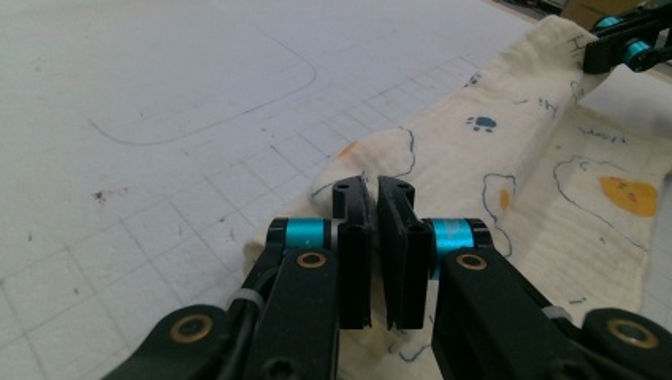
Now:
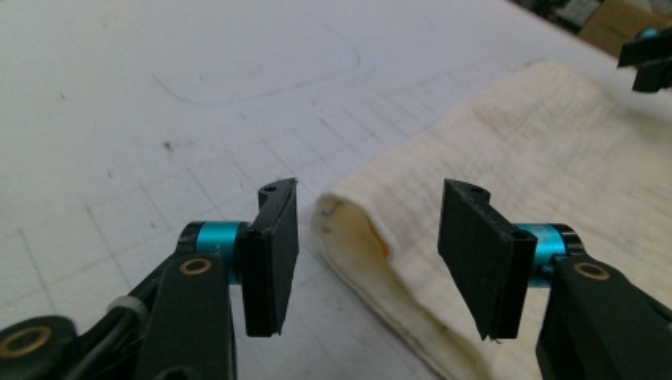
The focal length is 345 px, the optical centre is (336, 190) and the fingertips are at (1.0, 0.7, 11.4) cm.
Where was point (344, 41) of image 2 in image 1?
[300, 57]
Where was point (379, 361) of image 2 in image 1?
out of view
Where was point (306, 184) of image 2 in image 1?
[253, 222]
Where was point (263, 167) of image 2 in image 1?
[206, 207]
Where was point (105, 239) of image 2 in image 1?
[18, 317]
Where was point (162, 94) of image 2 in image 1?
[97, 138]
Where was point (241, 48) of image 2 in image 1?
[187, 77]
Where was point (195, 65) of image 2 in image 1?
[136, 102]
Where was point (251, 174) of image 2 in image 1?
[191, 218]
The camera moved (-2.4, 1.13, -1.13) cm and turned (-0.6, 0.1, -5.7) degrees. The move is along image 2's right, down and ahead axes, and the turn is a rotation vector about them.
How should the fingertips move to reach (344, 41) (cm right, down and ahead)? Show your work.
Match in image 1: (300, 57)
Lens distortion: small
With the camera's turn undone = (300, 57) rotated by (0.6, -0.1, 5.7) degrees = (313, 50)
Parallax in x = 313 - 344 = -31 px
Pixels from centre = 313 - 336 = -23 px
Depth = (focal length * move right - pixels from centre * move ahead) / parallax = (345 * (-2.4) - (-23) * (-1.13)) / (-31) = (-828 - 25.99) / (-31) = -853.99 / (-31) = 27.5 cm
Right of the camera = (x - centre x) * depth / focal length = (344 - 336) * 27.5 / 345 = 0.6 cm
Down from the camera = (y - centre y) * depth / focal length = (41 - 190) * 27.5 / 345 = -11.9 cm
Offset = (right, down, depth) - fingertips = (0.6, -11.9, 27.5) - (1.0, 0.7, 11.4) = (-0.4, -12.6, 16.1) cm
Between the fingers? no
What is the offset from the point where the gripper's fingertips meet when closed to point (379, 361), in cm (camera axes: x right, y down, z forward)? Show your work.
Match in image 1: out of view, so can't triangulate
Depth ≈ 11.9 cm
Right of the camera = (x - centre x) * depth / focal length = (379 - 336) * 11.9 / 345 = 1.5 cm
Down from the camera = (y - centre y) * depth / focal length = (361 - 190) * 11.9 / 345 = 5.9 cm
Offset = (right, down, depth) - fingertips = (1.5, 5.9, 11.9) - (1.0, 0.7, 11.4) = (0.5, 5.2, 0.5) cm
Between the fingers? no
